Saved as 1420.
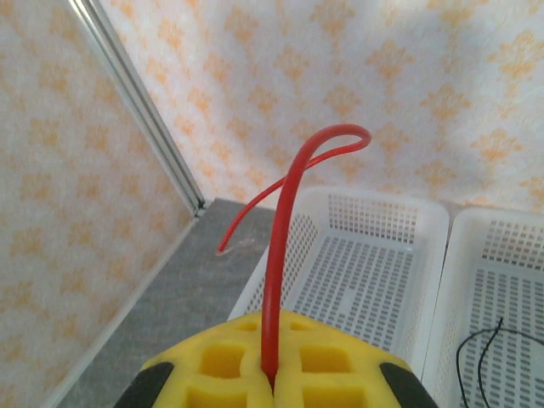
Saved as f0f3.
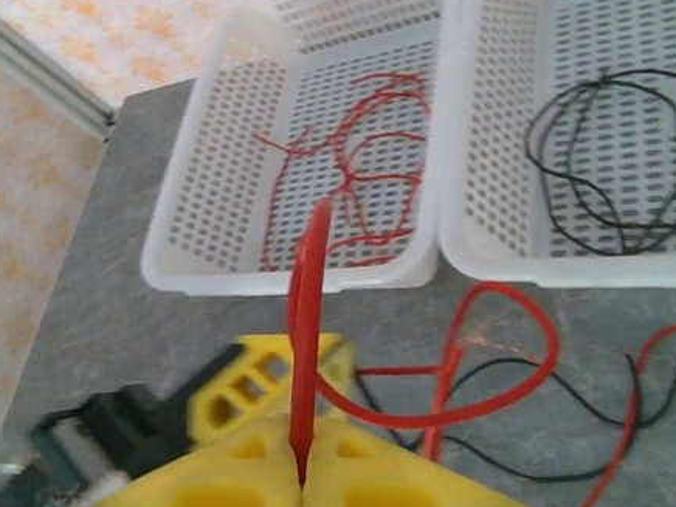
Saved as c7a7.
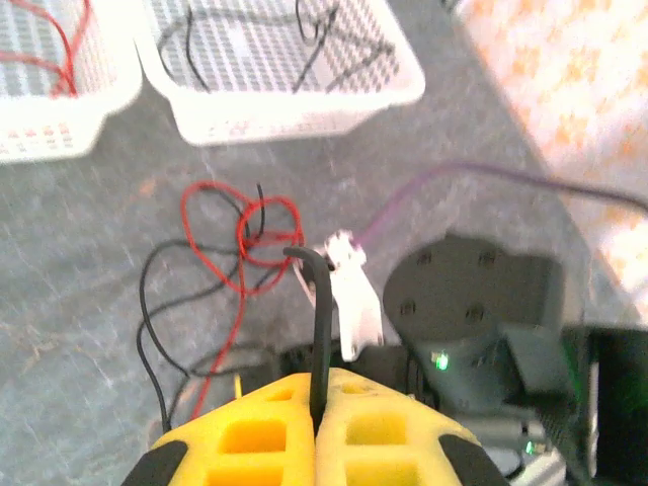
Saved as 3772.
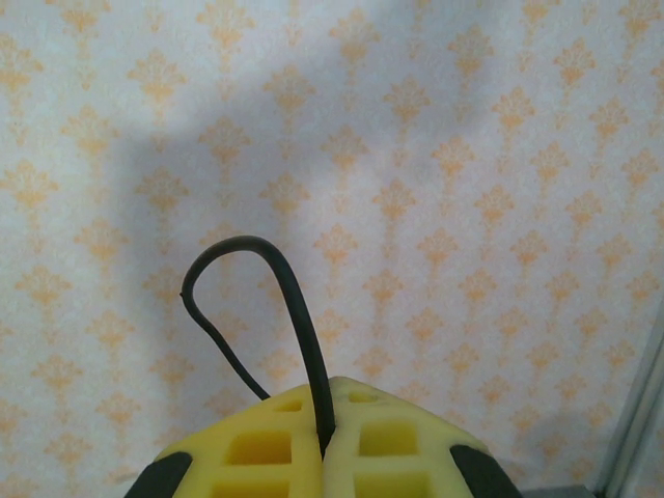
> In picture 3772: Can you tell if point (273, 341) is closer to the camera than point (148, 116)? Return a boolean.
False
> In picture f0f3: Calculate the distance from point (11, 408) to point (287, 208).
~0.406 meters.
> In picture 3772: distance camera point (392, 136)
~0.504 meters.
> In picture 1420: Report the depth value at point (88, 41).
~0.597 meters.
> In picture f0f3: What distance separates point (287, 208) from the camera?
~0.594 meters.
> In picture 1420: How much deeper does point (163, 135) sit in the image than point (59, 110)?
~0.178 meters.
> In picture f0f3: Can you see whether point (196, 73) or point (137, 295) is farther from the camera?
Point (196, 73).
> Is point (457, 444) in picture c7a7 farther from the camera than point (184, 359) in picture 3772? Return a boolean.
False
